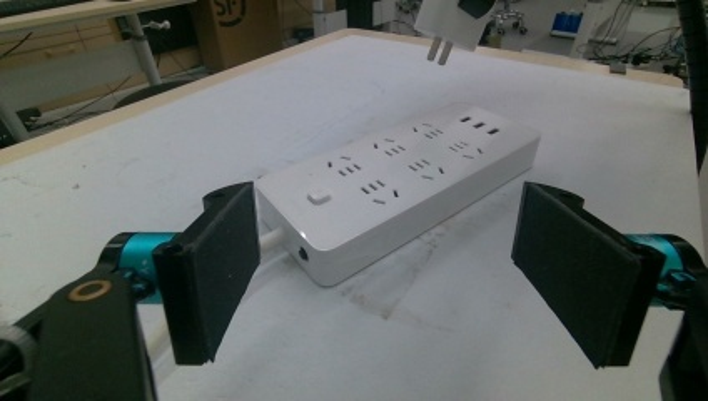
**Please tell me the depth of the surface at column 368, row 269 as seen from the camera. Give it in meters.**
0.219m

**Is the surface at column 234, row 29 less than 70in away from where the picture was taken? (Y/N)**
N

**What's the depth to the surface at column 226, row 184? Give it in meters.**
0.293m

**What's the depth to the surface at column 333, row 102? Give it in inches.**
16.4in

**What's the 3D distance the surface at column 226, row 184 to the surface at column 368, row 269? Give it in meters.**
0.145m

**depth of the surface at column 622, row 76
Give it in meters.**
0.490m

